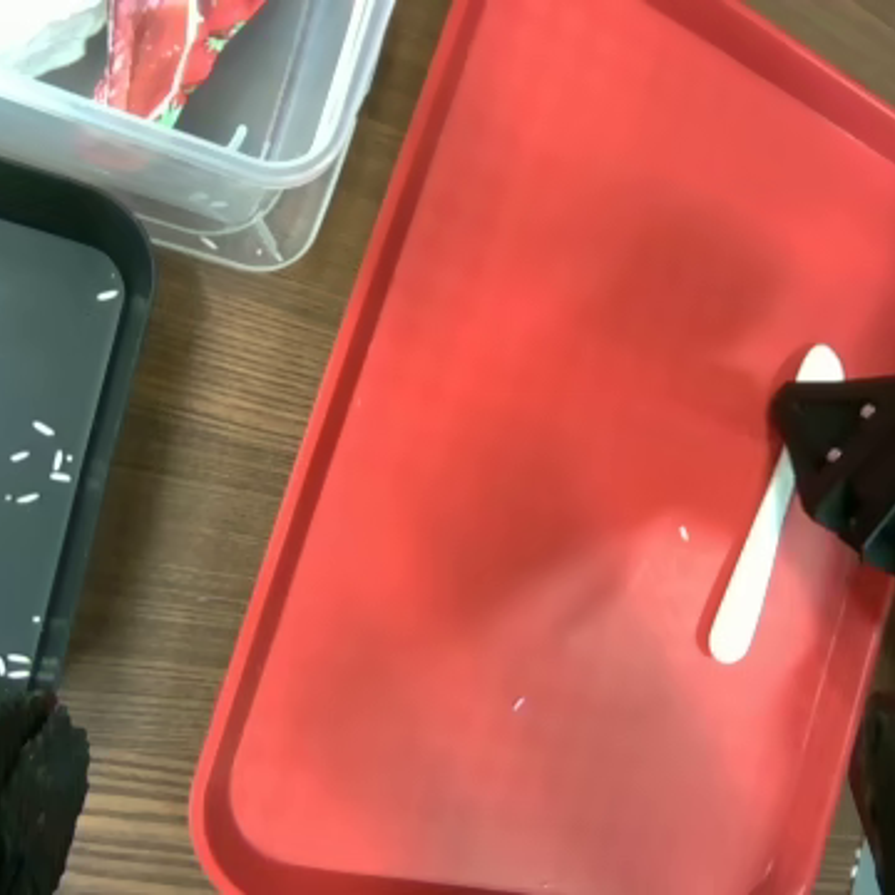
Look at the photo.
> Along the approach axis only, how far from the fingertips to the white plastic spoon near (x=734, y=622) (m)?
About 0.227 meters, forward only.
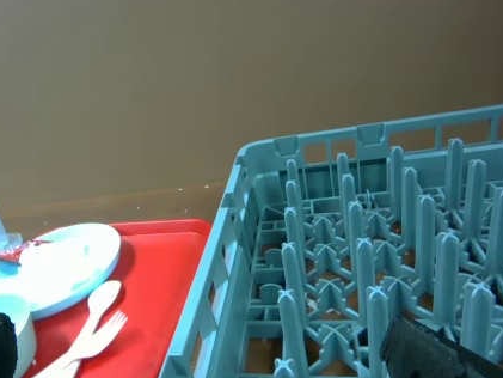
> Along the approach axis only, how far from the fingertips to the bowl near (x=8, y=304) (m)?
About 0.238 meters, forward only.
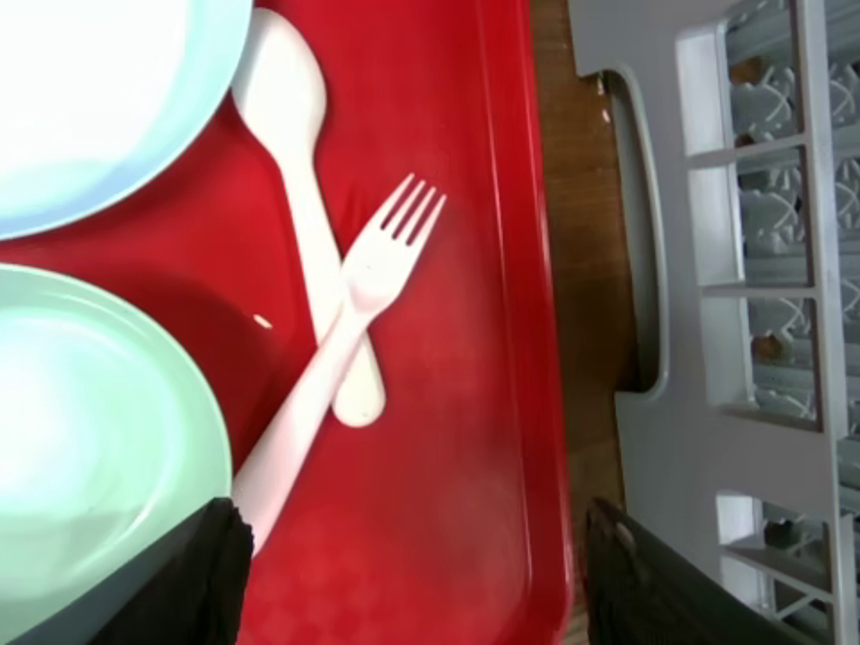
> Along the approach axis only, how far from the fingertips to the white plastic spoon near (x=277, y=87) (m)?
About 0.150 meters, forward only.
